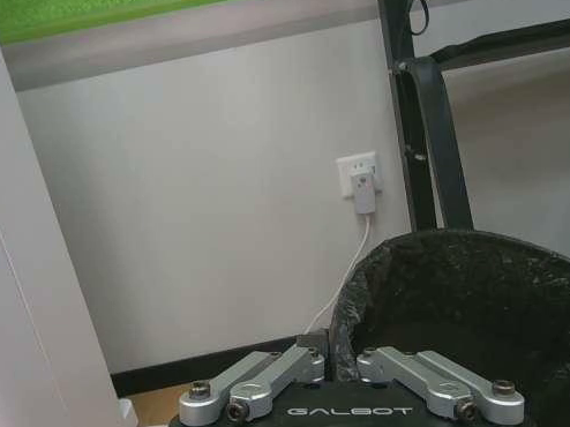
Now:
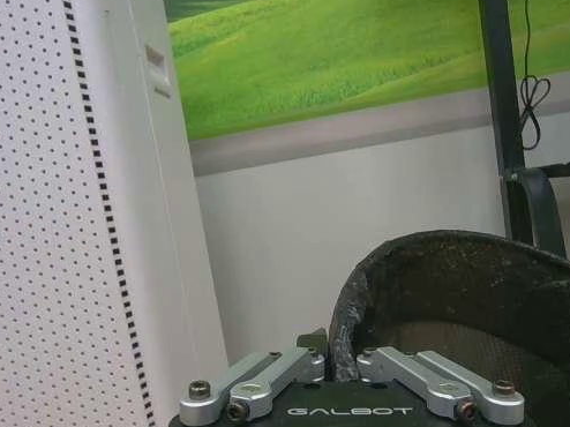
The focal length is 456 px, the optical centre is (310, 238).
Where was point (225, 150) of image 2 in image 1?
[68, 53]
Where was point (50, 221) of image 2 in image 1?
out of view
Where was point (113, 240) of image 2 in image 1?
out of view
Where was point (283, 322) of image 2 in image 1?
[163, 257]
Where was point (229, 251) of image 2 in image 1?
[88, 178]
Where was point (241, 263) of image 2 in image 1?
[105, 192]
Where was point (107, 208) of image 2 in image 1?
out of view
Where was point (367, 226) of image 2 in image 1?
[250, 140]
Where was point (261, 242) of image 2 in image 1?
[127, 166]
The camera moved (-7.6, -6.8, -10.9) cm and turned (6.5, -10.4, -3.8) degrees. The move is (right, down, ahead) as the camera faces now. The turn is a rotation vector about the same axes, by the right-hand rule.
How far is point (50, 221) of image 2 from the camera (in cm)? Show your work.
Match in image 1: out of view, so can't triangulate
Estimated depth ≈ 57.8 cm
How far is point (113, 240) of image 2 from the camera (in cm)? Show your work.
Match in image 1: out of view, so can't triangulate
Estimated depth ≈ 58.2 cm
